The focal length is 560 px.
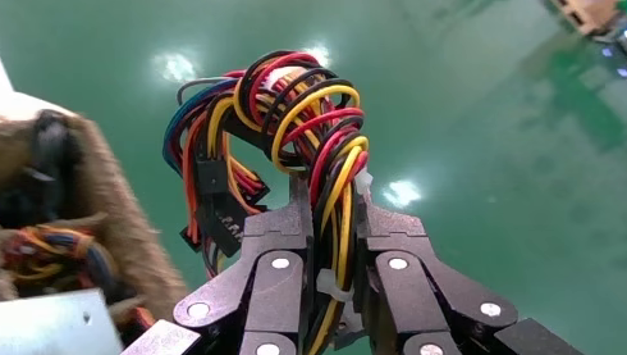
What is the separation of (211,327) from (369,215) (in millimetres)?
54

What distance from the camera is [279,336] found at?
0.092 meters

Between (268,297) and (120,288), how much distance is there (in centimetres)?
36.2

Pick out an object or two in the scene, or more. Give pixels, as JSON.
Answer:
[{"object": "wires", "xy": [289, 118]}]

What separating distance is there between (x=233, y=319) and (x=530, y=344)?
5.1 centimetres

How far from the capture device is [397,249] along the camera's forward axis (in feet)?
0.404

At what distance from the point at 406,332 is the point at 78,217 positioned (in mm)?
414

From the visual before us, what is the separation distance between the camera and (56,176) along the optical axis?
0.395 metres

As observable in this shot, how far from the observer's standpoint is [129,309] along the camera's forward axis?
412mm

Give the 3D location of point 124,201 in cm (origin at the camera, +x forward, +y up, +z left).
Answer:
(44.2, -2.0, 15.2)

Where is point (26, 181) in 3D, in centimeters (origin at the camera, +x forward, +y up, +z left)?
(38.1, -0.3, 20.1)

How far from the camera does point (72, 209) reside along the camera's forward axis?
0.452 metres

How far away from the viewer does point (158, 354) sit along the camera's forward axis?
3.48 inches

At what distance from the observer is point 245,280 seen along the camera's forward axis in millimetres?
110

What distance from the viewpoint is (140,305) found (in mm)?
418
